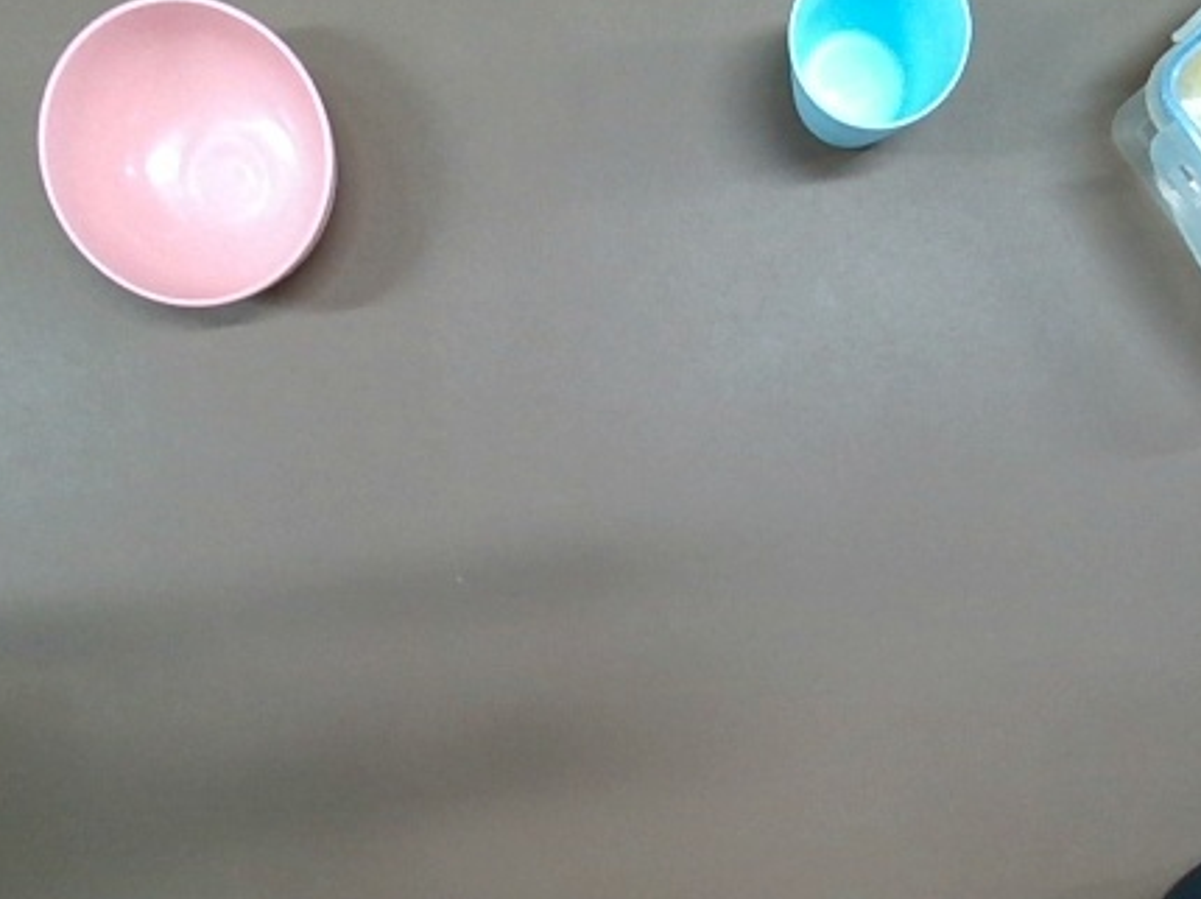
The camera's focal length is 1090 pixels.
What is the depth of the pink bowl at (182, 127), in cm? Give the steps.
Physical size ≈ 13.2 cm
Opposite edges: (40, 150), (333, 150)
Size in the image = 333 − 40 = 293 px
Distance = focal length × physical size ÷ size in the image = 1090 × 13.2 ÷ 293 = 49.1 cm
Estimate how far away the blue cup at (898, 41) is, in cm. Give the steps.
Physical size ≈ 8.2 cm
Opposite edges: (789, 41), (970, 41)
Size in the image = 970 − 789 = 181 px
Distance = focal length × physical size ÷ size in the image = 1090 × 8.2 ÷ 181 = 49.4 cm
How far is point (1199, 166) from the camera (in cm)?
46.5
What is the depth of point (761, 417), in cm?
55.5
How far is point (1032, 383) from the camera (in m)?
0.551
